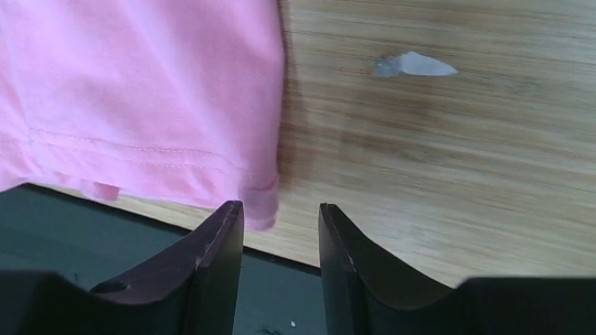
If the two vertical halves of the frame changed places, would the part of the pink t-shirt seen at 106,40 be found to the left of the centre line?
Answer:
No.
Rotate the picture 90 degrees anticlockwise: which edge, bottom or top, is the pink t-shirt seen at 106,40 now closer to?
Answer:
Bottom.
